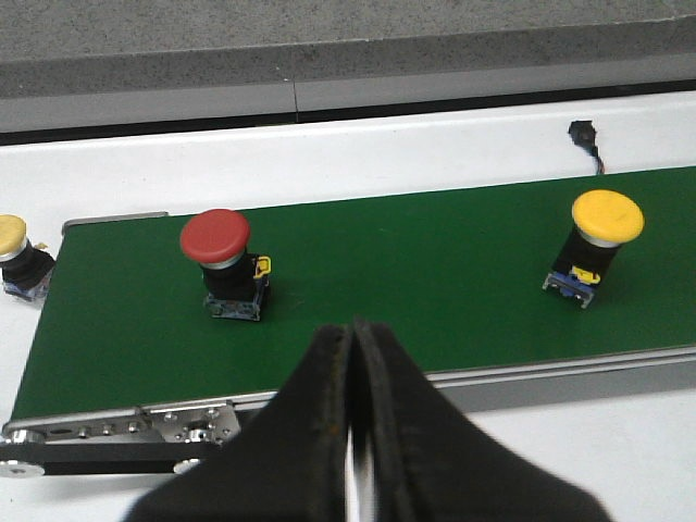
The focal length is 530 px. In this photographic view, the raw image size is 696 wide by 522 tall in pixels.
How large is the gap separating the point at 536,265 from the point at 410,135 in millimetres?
237

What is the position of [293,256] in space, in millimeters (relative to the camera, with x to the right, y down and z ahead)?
(-40, 14, 377)

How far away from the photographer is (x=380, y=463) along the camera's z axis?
0.231ft

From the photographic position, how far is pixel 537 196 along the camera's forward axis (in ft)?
1.331

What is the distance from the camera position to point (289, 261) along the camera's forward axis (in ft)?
1.227

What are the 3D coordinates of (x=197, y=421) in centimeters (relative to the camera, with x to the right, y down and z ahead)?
(-9.2, 11.2, 32.5)

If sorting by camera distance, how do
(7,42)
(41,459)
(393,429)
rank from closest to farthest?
1. (393,429)
2. (41,459)
3. (7,42)

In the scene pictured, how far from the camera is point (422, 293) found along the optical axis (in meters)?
0.356

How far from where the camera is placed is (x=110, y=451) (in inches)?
12.06

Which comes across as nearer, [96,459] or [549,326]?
[96,459]

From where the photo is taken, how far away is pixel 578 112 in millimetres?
573

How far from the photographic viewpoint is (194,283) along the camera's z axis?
36.5 centimetres

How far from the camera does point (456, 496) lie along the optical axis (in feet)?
0.192

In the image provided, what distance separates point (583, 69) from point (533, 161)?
120mm

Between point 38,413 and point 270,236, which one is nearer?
point 38,413

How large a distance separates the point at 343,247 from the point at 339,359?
28.3cm

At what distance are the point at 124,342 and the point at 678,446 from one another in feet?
1.213
